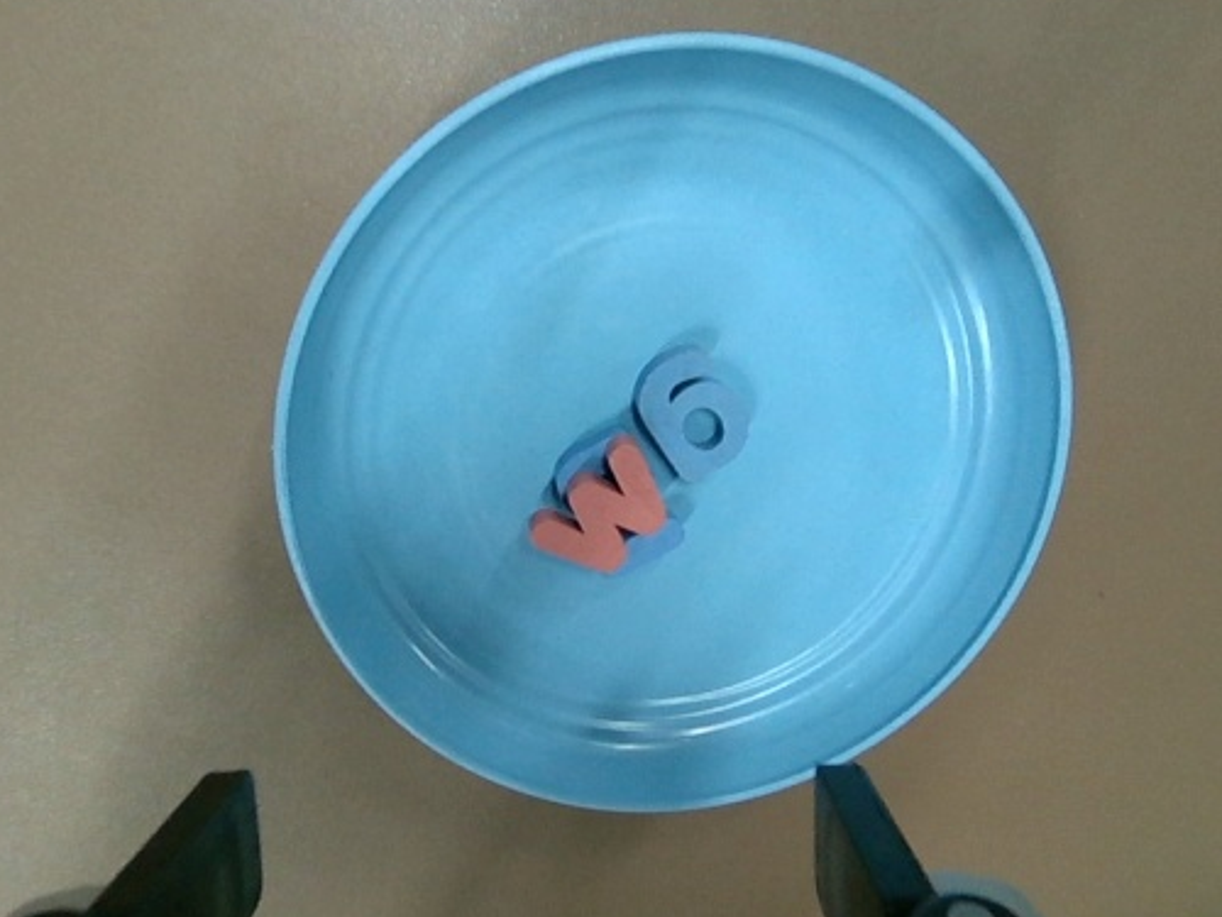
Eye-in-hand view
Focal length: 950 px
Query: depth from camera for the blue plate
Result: 26.8 cm
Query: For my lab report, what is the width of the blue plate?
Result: 19.4 cm
